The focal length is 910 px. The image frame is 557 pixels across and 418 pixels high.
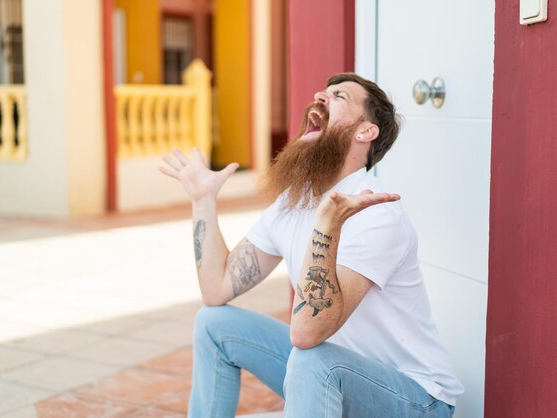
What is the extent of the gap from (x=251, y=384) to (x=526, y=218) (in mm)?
1787

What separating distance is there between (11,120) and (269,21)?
4393 mm

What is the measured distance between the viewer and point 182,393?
342 centimetres

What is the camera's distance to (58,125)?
8795 mm

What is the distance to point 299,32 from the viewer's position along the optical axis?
11.7ft

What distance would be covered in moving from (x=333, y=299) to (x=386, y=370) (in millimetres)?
276

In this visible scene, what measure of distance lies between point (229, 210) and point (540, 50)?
7841 millimetres

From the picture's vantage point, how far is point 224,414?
8.23ft

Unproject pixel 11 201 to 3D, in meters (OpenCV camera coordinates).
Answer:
(-2.71, -0.08, 9.19)

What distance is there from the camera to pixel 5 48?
1188 centimetres

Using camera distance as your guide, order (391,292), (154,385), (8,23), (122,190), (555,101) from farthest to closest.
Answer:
1. (8,23)
2. (122,190)
3. (154,385)
4. (391,292)
5. (555,101)

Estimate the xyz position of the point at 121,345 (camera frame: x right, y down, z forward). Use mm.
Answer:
(-718, 624, 4143)

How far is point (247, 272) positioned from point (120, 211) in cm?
695

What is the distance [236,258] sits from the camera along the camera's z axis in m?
2.61

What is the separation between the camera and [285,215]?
247 centimetres

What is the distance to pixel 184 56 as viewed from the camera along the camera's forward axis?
13426mm

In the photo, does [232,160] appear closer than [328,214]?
No

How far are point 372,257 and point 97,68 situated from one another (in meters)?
7.36

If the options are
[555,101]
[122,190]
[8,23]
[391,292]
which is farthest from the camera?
[8,23]

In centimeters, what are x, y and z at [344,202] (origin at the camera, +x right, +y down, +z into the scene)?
(15, -1, 201)

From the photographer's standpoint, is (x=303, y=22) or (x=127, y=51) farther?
(x=127, y=51)

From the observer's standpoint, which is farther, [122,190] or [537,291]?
[122,190]

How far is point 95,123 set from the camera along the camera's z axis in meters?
9.07
